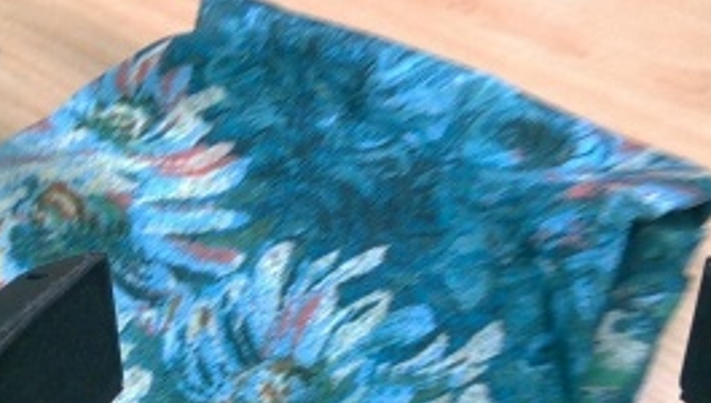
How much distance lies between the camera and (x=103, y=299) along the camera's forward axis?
3.35 inches

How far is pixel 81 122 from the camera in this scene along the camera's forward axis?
196 millimetres

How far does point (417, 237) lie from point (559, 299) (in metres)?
0.049

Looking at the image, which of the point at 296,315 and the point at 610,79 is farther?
the point at 610,79

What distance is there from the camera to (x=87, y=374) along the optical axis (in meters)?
0.080

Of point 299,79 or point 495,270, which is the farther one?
point 299,79

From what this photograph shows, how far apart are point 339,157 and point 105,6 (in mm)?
152

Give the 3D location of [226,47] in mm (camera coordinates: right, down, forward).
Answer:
(-43, -51, 196)

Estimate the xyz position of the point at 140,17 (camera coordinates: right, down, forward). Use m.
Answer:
(-0.096, -0.082, 0.261)

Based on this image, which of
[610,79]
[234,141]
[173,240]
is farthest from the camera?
[610,79]

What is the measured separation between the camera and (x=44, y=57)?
0.243m

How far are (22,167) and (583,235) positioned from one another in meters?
0.158

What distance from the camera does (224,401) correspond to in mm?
144

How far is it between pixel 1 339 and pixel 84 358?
19 mm

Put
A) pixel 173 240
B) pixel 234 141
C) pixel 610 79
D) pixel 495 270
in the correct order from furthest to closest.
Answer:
pixel 610 79 → pixel 234 141 → pixel 173 240 → pixel 495 270

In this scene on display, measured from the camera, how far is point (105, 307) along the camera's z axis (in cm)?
8.5

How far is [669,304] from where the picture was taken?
0.152 meters

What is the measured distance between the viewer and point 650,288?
0.154 metres

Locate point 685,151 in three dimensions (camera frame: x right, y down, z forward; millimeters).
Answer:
(119, -18, 212)

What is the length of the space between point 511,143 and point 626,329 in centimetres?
6.1

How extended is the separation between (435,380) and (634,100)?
0.152 metres

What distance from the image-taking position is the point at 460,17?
26.3 centimetres

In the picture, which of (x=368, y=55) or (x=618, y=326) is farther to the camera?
(x=368, y=55)
